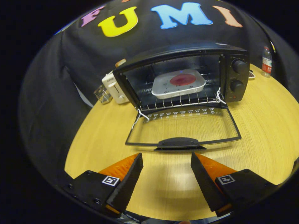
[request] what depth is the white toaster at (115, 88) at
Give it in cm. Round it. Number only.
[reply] 38
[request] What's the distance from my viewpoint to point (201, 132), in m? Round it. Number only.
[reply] 0.21
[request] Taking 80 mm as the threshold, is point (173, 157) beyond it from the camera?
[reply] Yes.
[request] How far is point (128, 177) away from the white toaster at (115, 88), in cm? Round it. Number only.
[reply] 37
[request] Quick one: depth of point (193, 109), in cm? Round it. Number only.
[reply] 27
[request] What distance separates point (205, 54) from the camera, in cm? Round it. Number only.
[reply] 15
